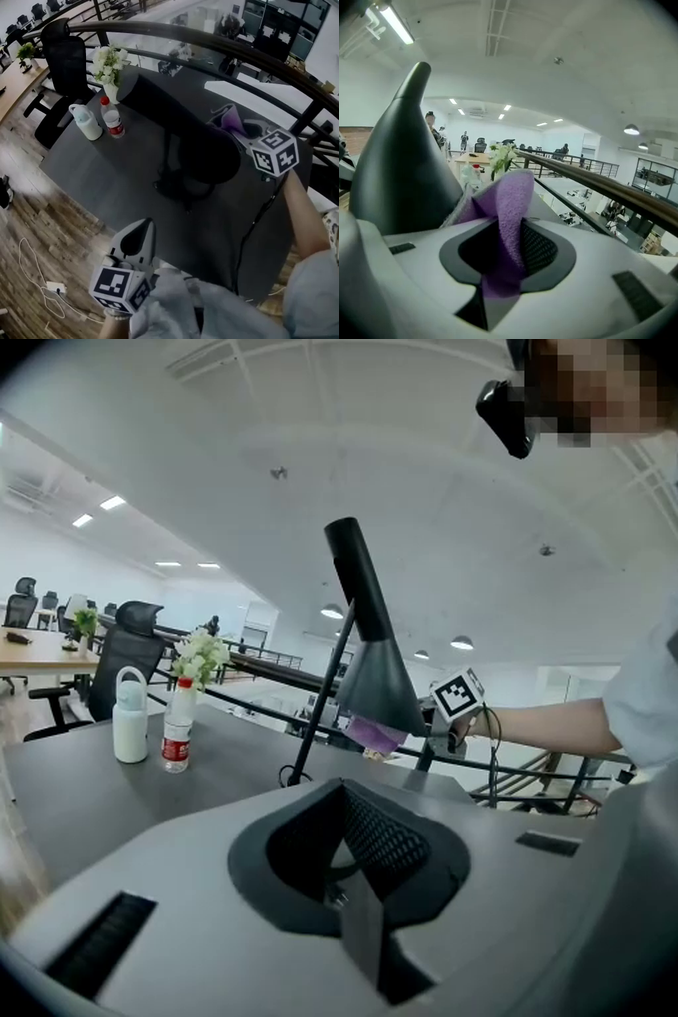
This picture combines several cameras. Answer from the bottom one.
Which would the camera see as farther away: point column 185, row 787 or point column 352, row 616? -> point column 185, row 787
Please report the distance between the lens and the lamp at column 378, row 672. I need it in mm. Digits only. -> 233
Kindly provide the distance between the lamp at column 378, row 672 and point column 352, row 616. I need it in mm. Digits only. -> 73
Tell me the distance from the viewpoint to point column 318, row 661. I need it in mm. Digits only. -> 6996
